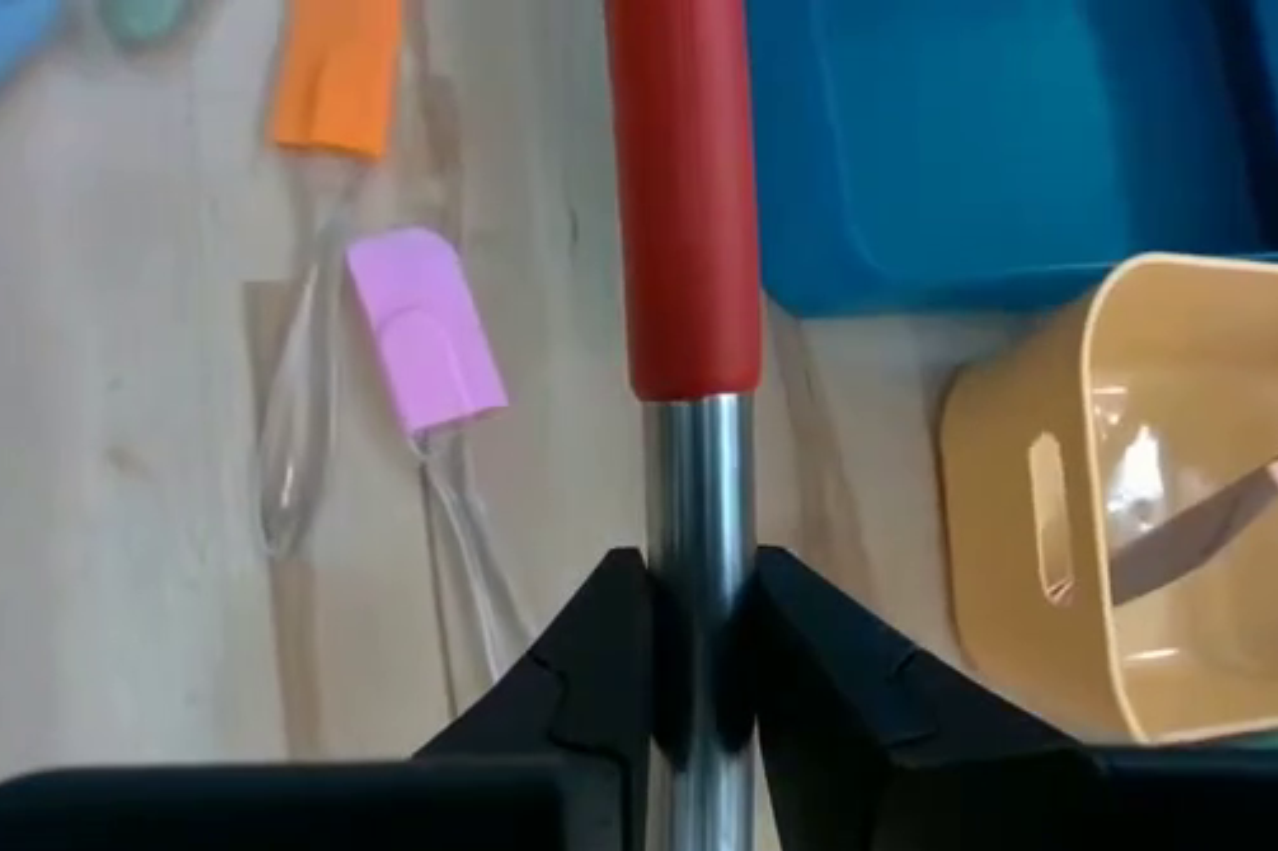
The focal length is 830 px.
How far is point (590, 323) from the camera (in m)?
0.26
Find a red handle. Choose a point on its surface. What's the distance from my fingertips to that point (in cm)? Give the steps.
Where the fingertips would meet: pixel (711, 592), depth ≈ 10.9 cm
Red handle: pixel (677, 41), depth ≈ 8.2 cm
Ahead = object depth - fingertip depth = 8.2 - 10.9 = -2.7 cm
Right of the fingertips ≈ -0.6 cm
Down from the fingertips ≈ -5.9 cm
Total distance = √(ahead² + right² + down²) = √((-2.7)² + (-0.6)² + (-5.9)²) = 6.5 cm
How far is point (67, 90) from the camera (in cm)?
22.7
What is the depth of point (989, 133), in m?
0.32
